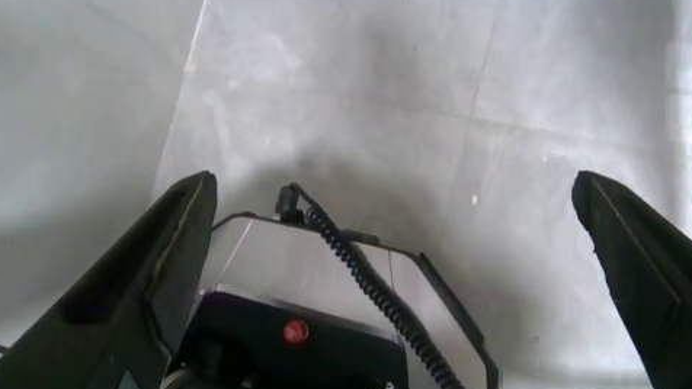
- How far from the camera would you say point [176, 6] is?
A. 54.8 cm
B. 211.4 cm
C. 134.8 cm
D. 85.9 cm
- D
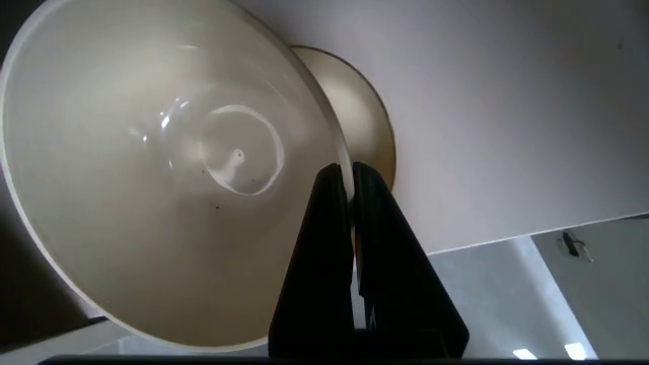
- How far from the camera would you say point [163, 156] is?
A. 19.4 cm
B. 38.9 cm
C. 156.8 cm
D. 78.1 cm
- A
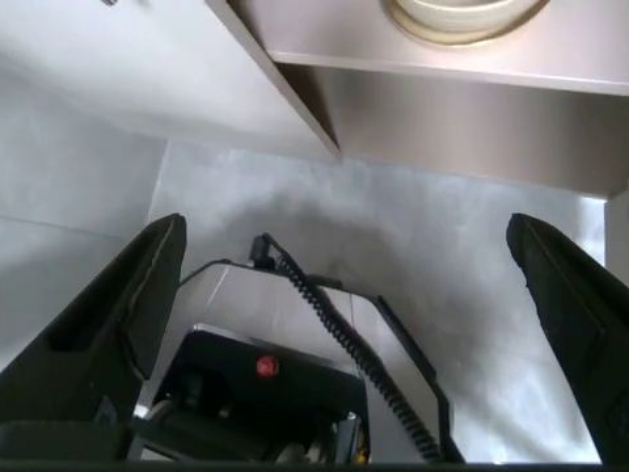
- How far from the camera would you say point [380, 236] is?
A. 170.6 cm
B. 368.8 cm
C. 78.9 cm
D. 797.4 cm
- C
